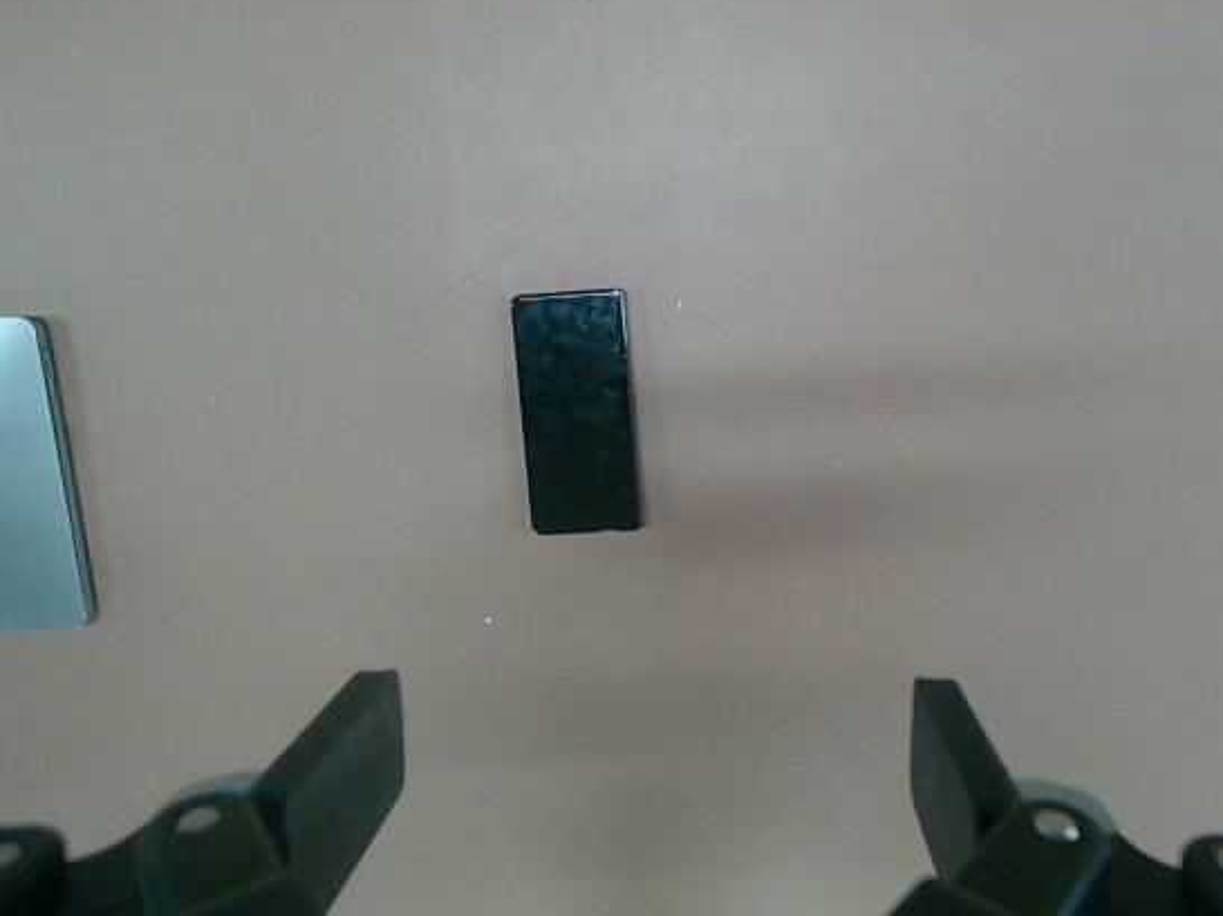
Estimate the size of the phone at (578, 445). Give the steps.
True size: about 15.6 cm
Edges: (567, 291), (585, 533)
Apparent size = sqrt((585 - 567)^2 + (533 - 291)^2) = 243 px
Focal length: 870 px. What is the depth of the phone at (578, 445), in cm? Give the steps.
Distance = focal length * true size / apparent size = 870 * 15.6 / 243 = 55.9 cm
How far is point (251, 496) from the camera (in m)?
0.570
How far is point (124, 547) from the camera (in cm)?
57.6
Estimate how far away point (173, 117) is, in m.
0.531
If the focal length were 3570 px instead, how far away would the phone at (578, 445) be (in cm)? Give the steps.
Distance = focal length * true size / apparent size = 3570 * 15.6 / 243 = 229.2 cm
